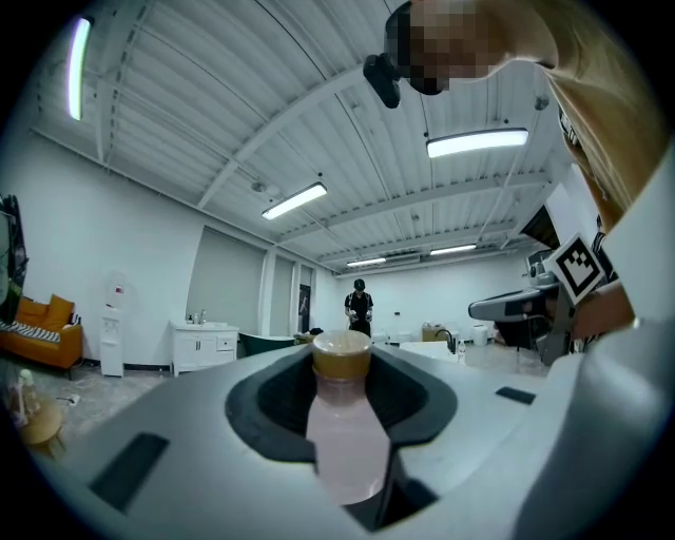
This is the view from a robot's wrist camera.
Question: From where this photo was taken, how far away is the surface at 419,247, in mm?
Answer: ~4167 millimetres

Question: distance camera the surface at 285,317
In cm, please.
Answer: ~385.5 centimetres

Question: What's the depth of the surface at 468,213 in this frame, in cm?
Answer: ~256.8 centimetres

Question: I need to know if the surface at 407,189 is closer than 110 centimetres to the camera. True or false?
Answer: false

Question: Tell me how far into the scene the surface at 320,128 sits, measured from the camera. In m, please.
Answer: ~1.309 metres

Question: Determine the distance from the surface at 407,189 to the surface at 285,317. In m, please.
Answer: ~3.836 metres

